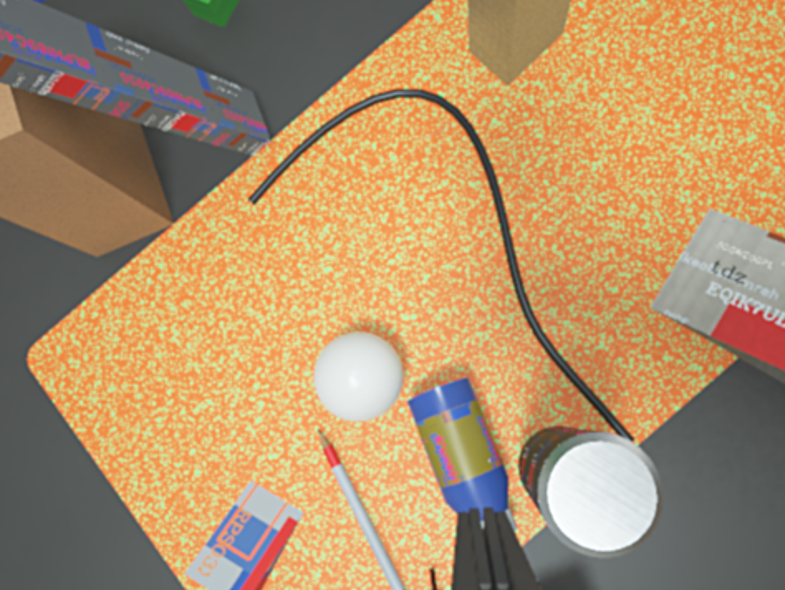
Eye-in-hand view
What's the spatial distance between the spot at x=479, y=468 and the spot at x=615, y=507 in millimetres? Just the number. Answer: 109
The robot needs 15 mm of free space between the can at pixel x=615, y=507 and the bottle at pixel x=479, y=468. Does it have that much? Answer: no
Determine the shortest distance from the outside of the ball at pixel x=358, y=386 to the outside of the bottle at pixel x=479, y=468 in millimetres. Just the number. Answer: 6
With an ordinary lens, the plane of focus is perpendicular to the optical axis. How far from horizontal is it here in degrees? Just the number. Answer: 14
